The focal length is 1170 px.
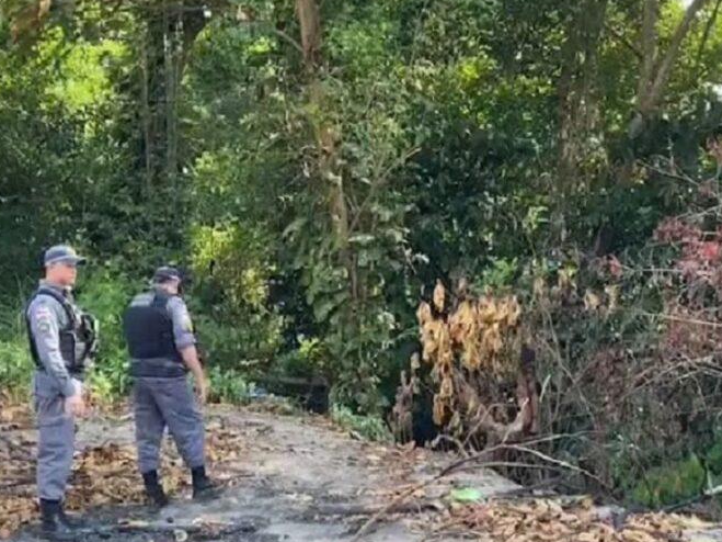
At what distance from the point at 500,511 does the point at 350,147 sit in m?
5.00

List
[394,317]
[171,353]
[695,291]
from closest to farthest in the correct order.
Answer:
1. [171,353]
2. [695,291]
3. [394,317]

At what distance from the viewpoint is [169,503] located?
766 centimetres

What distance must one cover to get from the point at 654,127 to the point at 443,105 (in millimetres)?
2352

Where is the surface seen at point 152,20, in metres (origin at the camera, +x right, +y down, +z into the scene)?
(-2.38, -2.87, 13.80)

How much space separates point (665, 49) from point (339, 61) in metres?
4.75

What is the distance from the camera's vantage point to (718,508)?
8847mm

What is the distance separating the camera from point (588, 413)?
10.2m

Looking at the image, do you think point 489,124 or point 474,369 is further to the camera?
point 489,124

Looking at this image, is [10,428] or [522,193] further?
[522,193]

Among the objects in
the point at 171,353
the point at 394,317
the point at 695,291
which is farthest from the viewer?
the point at 394,317

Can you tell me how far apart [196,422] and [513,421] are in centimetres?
358

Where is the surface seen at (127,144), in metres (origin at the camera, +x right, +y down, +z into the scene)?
(-2.94, -1.60, 15.22)

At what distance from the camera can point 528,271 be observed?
11632 millimetres

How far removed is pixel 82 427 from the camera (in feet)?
33.2

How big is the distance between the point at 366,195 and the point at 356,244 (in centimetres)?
49

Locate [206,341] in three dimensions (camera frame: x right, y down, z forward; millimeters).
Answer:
(-1666, 768, 12893)

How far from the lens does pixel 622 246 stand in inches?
487

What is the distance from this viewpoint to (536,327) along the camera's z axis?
34.6 feet

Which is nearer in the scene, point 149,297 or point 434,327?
point 149,297

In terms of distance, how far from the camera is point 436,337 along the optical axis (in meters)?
10.3

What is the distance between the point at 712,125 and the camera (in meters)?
12.4

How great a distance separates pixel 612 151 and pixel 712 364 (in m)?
4.12
